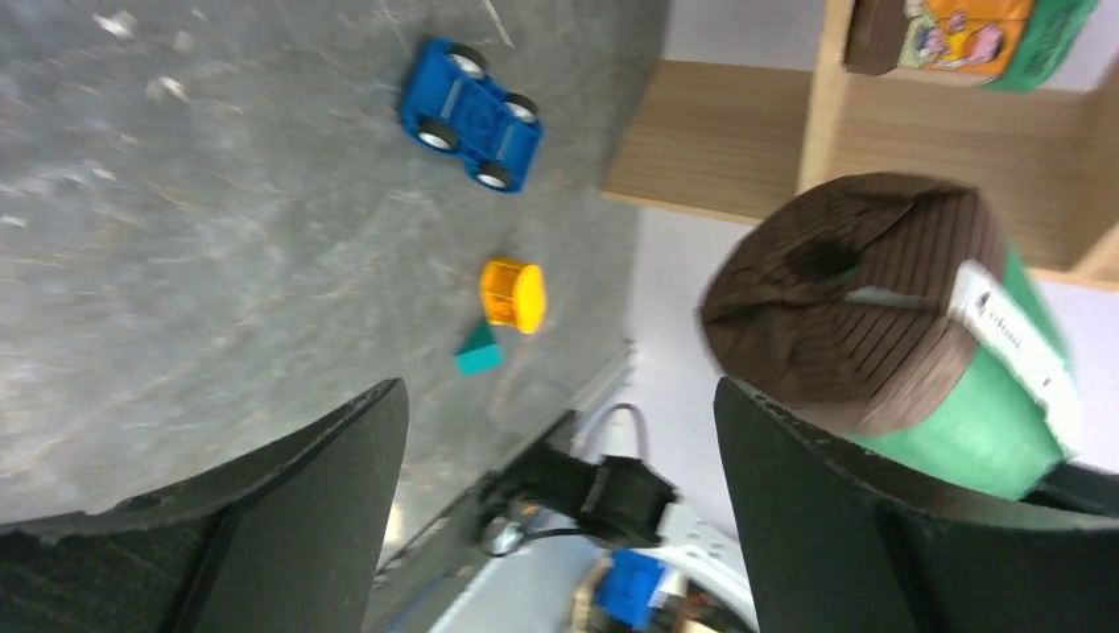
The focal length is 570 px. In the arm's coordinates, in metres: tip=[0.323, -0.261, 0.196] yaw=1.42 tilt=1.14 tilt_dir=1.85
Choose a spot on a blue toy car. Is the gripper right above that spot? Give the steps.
Blue toy car: pixel (471, 119)
Where the gripper would land: (135, 265)
Offset right in the image ≈ 0.189 m
Offset up in the image ≈ 0.030 m
Image right, in the arm's axes = (cos(yaw), sin(yaw)) = (cos(1.42), sin(1.42)) = (0.150, 0.989)
Image up, in the arm's axes = (-sin(yaw), cos(yaw)) = (-0.989, 0.150)
Move = offset right × image right + offset up × image up = 0.189 × (0.150, 0.989) + 0.030 × (-0.989, 0.150) = (-0.001, 0.191) m
Goal = tip + move = (0.323, -0.261) + (-0.001, 0.191) = (0.322, -0.070) m
Length of the move = √((-0.001)² + 0.191²) = 0.191 m
Lined up (within 0.02 m)? 0.191 ≥ 0.02, so no
